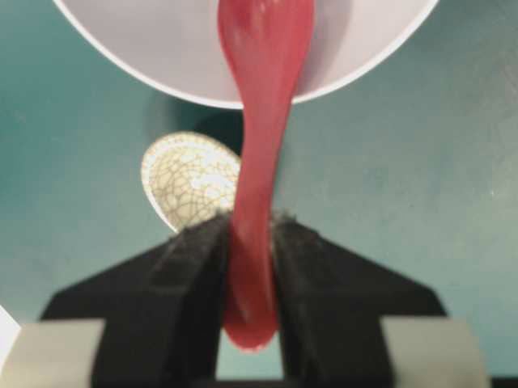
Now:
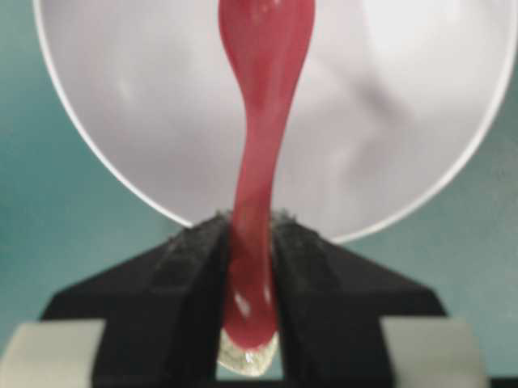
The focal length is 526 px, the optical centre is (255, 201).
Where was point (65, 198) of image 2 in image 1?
[48, 97]
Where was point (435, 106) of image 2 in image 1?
out of view
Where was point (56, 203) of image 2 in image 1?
[38, 103]
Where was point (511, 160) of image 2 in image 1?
[493, 28]
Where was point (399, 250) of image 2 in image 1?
[382, 133]
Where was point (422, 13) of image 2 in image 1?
out of view
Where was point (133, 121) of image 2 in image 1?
out of view
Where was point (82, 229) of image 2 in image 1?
[66, 129]
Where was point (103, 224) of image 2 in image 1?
[87, 122]
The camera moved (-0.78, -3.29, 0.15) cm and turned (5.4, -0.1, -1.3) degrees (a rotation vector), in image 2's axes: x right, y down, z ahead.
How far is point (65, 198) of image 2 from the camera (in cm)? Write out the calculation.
Same point in image 1: (48, 97)
Lens distortion: small
With the camera's turn undone = (48, 97) rotated by (-5.4, 0.1, 1.3) degrees = (54, 143)
Disparity in y = 143 - 198 = -55 px
Pixels from centre = 143 - 201 = -58 px
Depth = (focal length * move down - pixels from centre * move ahead) / disparity = (526 * (-3.29) - (-58) * 0.15) / (-55) = (-1730.54 - (-8.7)) / (-55) = -1721.84 / (-55) = 31.3 cm
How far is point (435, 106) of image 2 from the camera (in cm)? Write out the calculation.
Same point in image 1: out of view, so can't triangulate
Estimated depth: about 18.7 cm
